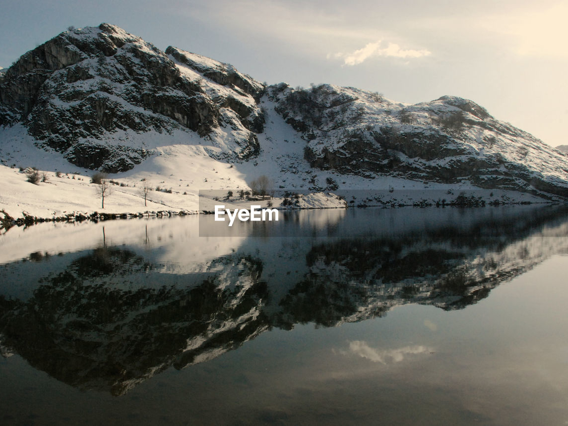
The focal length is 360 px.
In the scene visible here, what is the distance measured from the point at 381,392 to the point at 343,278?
318 inches

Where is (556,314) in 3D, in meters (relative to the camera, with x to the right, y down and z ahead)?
(7.54, 2.80, 9.61)

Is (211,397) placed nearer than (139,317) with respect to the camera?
Yes

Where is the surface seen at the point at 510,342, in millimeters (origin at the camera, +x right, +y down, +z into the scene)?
(5093, 2922, 7829)

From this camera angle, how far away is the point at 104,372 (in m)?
6.80

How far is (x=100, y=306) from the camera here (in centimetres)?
1088

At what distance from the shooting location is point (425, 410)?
17.4 feet

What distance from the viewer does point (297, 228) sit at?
35973 millimetres

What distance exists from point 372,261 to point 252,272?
6000 mm

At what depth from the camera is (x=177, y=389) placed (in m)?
6.07

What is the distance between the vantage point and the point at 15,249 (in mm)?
22192

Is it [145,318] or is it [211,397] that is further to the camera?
[145,318]

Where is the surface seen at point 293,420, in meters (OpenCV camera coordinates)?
(0.14, 3.00, 5.14)

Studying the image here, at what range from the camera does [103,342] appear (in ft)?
26.8

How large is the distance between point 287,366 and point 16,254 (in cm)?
2020

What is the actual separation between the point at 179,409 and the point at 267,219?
47309mm

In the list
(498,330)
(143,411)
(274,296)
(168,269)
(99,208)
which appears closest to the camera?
(143,411)

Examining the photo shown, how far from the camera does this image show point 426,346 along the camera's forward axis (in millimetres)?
7688

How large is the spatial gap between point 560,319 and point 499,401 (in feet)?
17.6

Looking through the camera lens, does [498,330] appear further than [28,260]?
No

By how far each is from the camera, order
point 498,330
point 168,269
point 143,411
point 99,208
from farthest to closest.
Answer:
1. point 99,208
2. point 168,269
3. point 498,330
4. point 143,411

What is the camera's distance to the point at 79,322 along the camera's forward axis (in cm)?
949

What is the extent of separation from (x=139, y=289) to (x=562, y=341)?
12.5 m
